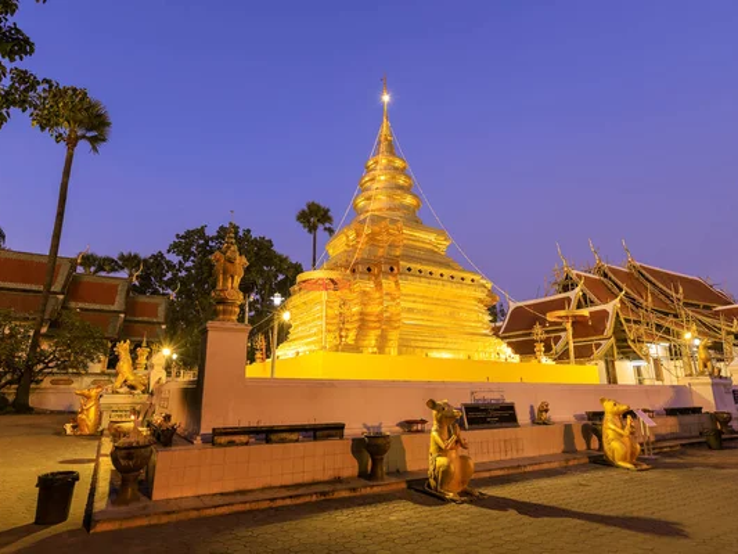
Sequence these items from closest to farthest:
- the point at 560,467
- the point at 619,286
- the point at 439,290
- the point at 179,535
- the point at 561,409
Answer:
the point at 179,535 → the point at 560,467 → the point at 561,409 → the point at 439,290 → the point at 619,286

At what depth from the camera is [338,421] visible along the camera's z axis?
9.12 meters

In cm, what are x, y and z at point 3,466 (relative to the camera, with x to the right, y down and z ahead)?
(-768, 397, 960)

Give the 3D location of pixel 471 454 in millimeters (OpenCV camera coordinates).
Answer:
(2089, 3627, 9242)

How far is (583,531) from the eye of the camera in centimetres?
544

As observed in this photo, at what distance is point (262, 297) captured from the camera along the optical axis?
117 ft

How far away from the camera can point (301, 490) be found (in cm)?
699

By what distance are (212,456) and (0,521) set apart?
261 centimetres

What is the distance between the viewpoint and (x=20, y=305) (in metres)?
28.5

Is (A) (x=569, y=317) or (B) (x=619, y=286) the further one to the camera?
(B) (x=619, y=286)

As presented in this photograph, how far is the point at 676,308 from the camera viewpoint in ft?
98.4

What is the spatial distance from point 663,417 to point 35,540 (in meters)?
15.0

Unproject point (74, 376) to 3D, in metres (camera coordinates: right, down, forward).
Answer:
(-16.92, 5.68, 26.18)

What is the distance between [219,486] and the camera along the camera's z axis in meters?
6.74

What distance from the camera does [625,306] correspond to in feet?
87.1

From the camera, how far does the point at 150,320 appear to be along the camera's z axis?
109 ft

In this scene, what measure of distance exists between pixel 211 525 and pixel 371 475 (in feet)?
9.54

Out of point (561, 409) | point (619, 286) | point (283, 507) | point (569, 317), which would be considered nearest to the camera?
point (283, 507)

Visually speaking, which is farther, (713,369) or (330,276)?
(713,369)

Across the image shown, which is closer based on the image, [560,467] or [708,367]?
[560,467]

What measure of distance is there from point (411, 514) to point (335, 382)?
344 centimetres

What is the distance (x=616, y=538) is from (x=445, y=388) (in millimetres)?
5443

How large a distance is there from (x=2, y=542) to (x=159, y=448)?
205 cm
